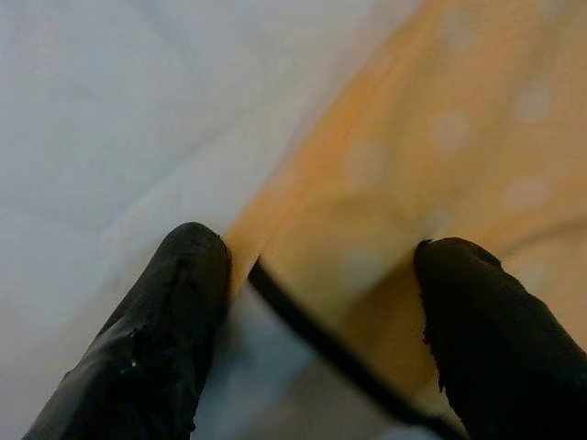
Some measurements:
how far is pixel <319, 120> from pixel <336, 398> in real life
I need it in cm.
Roughly 7.4 cm.
Along the viewing direction, how far away is pixel <339, 116>, in cm?
Roughly 10.0 cm.
Roughly how far is pixel <257, 20> from pixel <256, 184> in the actual scene, in cm?
Roughly 4.9 cm.
From pixel <339, 116>, how far is pixel <22, 214>, in cm?
Roughly 8.6 cm.
From the camera, how far is pixel <22, 214>, in cm?
Roughly 9.4 cm.
